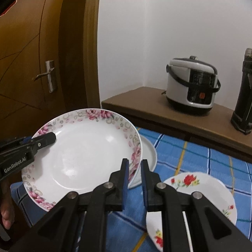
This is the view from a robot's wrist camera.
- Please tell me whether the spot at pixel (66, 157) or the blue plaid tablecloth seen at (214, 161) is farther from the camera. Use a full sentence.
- For the spot at pixel (66, 157) versus the blue plaid tablecloth seen at (214, 161), the deeper object is the blue plaid tablecloth seen at (214, 161).
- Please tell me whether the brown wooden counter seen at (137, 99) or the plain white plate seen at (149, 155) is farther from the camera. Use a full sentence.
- For the brown wooden counter seen at (137, 99) versus the plain white plate seen at (149, 155), the deeper object is the brown wooden counter.
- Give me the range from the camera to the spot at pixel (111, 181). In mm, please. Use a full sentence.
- The spot at pixel (111, 181) appears at a camera distance of 81mm.
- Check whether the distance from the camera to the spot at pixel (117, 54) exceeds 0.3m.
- Yes.
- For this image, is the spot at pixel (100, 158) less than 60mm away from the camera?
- No.
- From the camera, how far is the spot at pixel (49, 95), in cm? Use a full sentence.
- Looking through the camera, the spot at pixel (49, 95) is about 46.9cm away.
